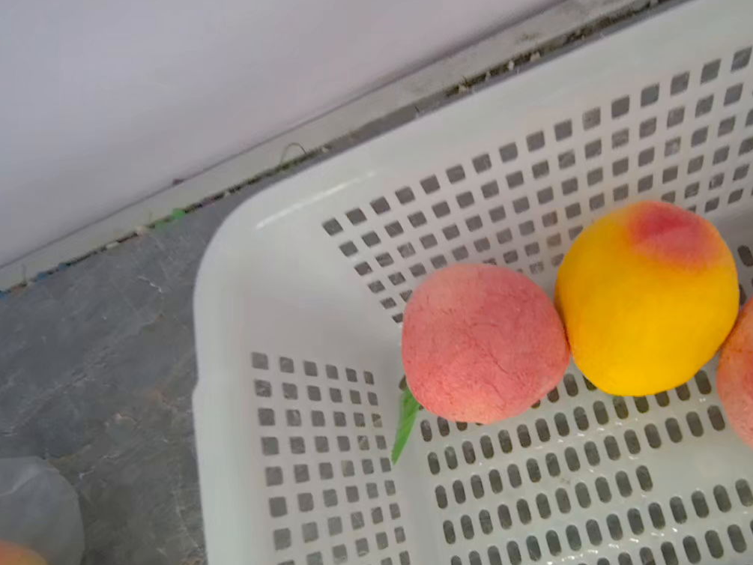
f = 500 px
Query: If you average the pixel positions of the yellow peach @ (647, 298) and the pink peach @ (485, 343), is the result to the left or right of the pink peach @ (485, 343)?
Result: right
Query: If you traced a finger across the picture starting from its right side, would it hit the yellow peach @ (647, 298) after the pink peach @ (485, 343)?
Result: no
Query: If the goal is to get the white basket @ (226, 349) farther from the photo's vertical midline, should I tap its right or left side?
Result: right
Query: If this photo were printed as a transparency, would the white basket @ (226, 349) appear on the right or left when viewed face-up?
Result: left
